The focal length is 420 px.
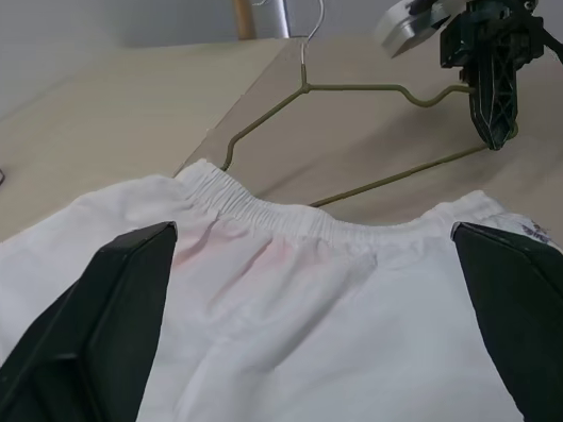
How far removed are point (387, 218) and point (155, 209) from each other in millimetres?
180

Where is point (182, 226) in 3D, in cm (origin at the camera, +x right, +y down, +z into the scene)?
(-7.4, 1.2, 31.0)

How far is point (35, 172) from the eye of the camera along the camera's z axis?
47.9 cm

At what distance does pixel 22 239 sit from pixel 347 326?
0.246m

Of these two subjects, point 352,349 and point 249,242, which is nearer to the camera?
point 352,349

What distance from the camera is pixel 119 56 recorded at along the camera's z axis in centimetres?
81.4

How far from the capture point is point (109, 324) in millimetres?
64

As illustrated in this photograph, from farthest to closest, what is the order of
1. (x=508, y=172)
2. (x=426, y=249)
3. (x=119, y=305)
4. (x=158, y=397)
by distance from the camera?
1. (x=508, y=172)
2. (x=426, y=249)
3. (x=158, y=397)
4. (x=119, y=305)

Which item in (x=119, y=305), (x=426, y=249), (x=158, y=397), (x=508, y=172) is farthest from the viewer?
(x=508, y=172)

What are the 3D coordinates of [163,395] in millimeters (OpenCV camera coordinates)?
(-58, 91, 203)

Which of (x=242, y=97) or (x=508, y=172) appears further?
(x=242, y=97)

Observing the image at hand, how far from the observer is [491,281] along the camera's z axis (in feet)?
0.292

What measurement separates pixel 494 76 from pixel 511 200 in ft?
0.314

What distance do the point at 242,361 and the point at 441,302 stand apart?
121 millimetres

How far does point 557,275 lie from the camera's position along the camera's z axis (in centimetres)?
7.2

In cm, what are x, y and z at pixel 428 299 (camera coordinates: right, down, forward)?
(8.7, 5.3, 24.9)

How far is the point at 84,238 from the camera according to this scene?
1.032 ft

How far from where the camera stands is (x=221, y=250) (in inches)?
11.68

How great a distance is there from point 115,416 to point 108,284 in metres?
0.021

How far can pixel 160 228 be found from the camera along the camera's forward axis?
0.307 ft

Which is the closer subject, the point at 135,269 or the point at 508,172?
the point at 135,269

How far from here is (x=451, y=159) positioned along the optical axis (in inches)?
14.76

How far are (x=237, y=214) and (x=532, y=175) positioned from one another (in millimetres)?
242
